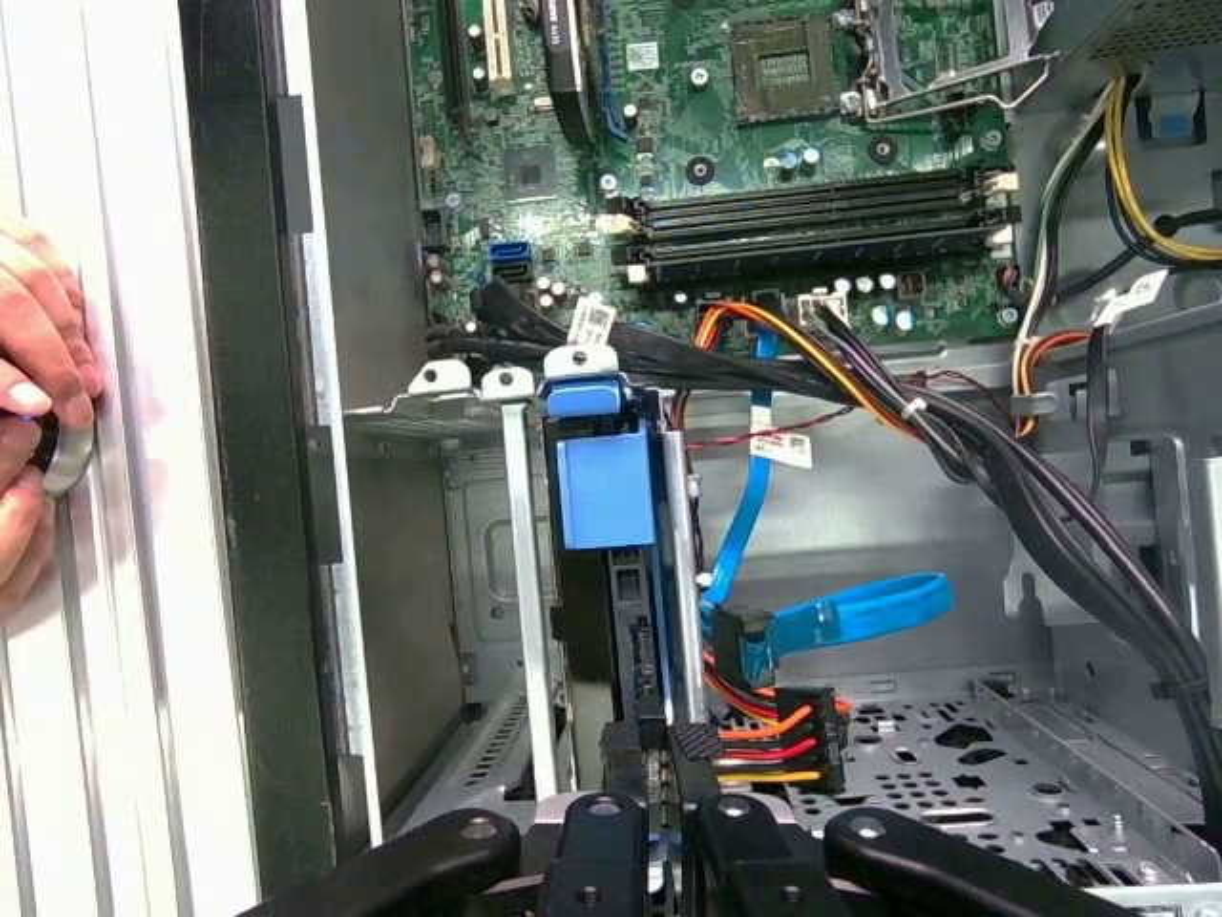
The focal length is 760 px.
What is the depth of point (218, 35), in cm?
16.8
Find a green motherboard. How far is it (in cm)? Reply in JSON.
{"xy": [718, 100], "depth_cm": 31.5}
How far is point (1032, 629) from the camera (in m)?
0.323
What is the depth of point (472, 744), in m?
0.267
